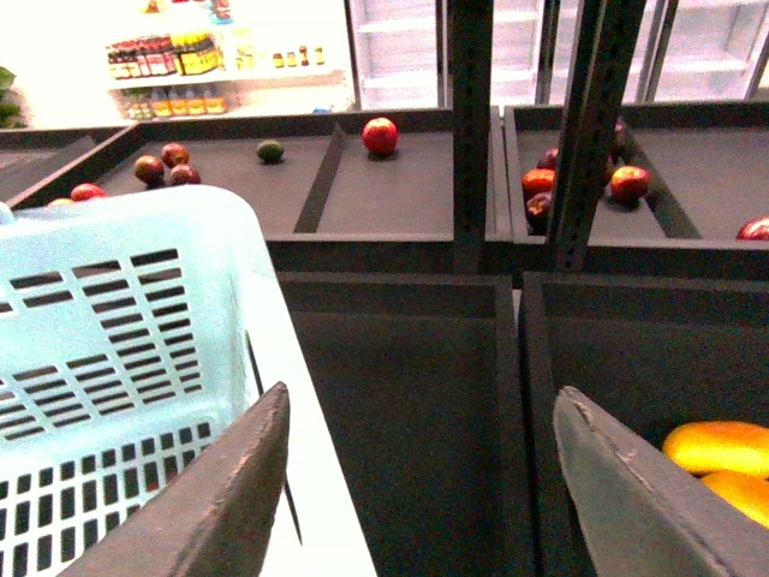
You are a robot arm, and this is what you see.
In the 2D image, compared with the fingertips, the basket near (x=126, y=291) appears higher.
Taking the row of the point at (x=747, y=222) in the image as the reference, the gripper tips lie below it.
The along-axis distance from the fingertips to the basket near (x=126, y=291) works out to 0.173 m.
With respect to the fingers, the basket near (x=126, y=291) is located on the left.
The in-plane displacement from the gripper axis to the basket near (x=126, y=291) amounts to 0.164 m left and 0.072 m down.
